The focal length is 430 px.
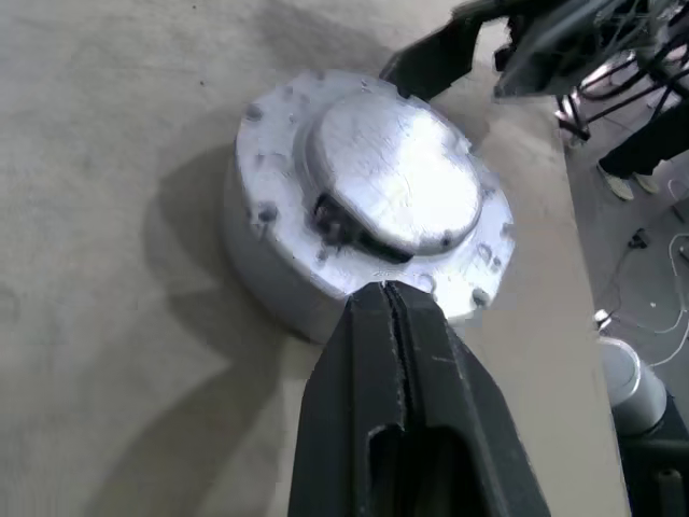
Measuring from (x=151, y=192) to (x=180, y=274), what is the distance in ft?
0.10

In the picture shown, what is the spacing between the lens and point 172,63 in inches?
6.24

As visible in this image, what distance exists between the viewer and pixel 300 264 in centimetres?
10.4

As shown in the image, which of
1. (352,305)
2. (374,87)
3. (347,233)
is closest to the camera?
(352,305)

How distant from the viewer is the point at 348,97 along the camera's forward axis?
129 millimetres

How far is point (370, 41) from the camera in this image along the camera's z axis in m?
0.24

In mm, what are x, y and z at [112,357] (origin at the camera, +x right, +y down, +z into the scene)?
(-53, 21, 95)

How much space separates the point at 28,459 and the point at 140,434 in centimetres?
1.9

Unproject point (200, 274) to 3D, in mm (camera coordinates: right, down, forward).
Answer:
(-40, 2, 116)

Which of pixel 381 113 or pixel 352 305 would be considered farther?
pixel 381 113

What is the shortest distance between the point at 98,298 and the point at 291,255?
47 mm

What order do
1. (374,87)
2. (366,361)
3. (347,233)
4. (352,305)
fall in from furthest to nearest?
(374,87) → (347,233) → (352,305) → (366,361)

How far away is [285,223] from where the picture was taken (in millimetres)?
106

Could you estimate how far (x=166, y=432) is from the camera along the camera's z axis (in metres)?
0.09

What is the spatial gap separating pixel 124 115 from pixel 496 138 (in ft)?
0.62

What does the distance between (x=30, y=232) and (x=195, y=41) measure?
11.0 centimetres

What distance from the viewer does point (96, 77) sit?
0.14 m

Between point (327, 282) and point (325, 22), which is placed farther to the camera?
point (325, 22)

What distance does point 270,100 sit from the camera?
124 mm

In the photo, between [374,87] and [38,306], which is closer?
[38,306]

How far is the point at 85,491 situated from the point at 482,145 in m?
0.22

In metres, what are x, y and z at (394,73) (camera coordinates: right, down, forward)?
(0.022, -0.087, 0.191)

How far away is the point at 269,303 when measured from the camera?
0.387 ft
